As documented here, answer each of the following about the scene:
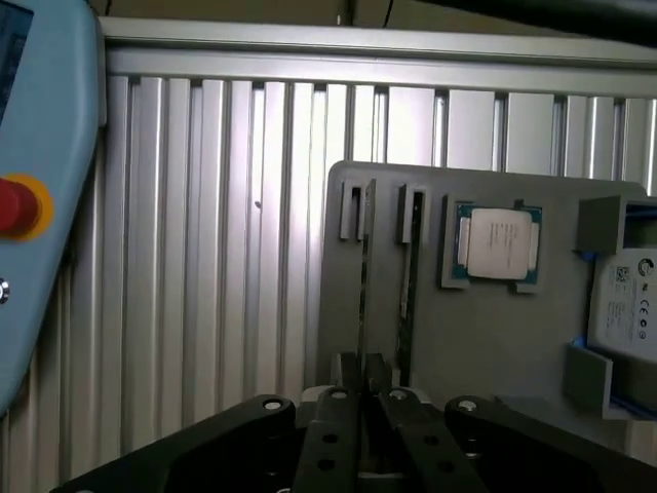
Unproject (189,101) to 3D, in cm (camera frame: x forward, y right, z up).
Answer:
(26.3, -9.0, 9.8)

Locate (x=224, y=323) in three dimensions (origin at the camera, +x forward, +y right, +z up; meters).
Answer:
(0.266, -0.068, -0.047)

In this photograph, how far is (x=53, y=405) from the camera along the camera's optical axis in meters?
0.264

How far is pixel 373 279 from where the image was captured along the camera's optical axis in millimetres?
256

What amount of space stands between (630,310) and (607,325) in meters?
0.020

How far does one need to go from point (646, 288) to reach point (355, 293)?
157 millimetres

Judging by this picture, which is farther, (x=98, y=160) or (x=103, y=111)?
(x=98, y=160)

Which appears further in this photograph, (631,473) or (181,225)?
(181,225)

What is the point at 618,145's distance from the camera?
269mm

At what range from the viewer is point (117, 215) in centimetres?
26.2

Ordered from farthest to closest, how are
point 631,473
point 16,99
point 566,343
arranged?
point 566,343 → point 16,99 → point 631,473

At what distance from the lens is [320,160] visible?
265mm

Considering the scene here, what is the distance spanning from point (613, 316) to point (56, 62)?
347 mm

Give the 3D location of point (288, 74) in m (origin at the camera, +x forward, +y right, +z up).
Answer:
(0.262, -0.025, 0.115)

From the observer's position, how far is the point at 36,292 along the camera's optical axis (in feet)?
0.746

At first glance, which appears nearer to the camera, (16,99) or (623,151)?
(16,99)

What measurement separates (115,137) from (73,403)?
0.582ft

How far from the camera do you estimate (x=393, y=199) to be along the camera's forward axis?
255 millimetres

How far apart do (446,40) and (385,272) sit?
15.7cm

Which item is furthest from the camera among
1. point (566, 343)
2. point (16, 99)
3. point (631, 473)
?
point (566, 343)

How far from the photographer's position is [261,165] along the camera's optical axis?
0.265 m

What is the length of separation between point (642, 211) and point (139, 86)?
31.4 centimetres

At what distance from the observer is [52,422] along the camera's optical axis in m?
0.264
